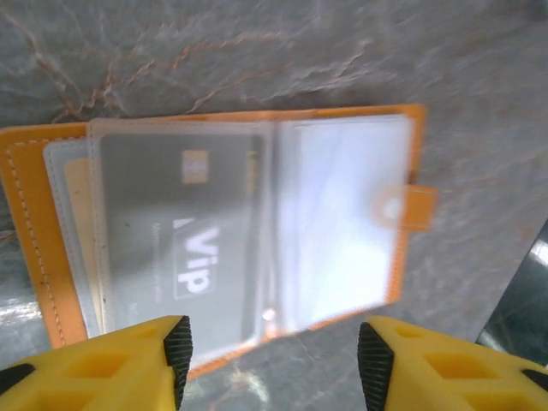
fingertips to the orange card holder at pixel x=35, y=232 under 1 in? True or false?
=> False
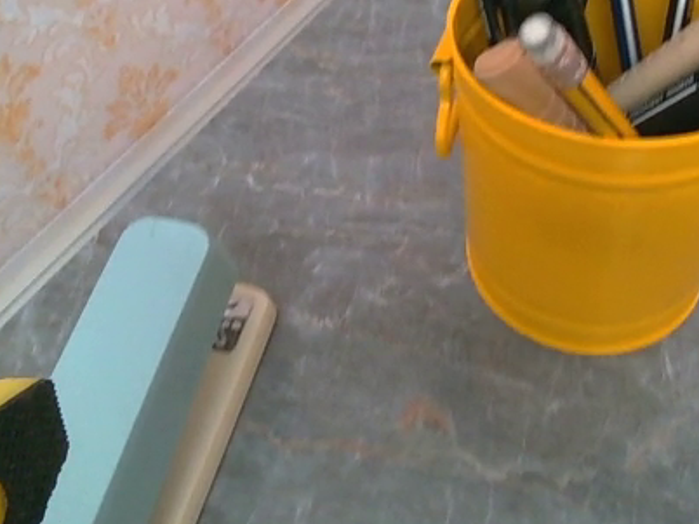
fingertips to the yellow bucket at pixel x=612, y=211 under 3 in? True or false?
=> False
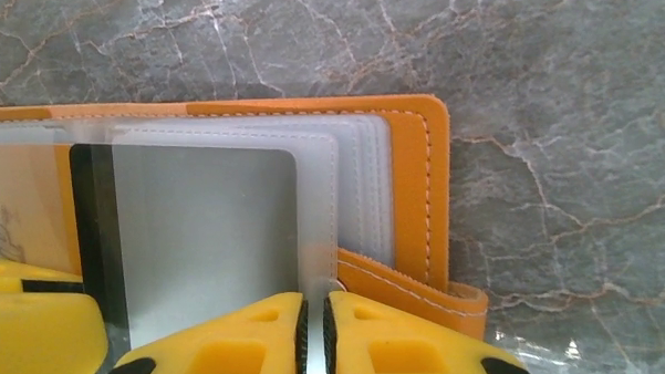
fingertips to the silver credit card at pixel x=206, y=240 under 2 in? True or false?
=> True
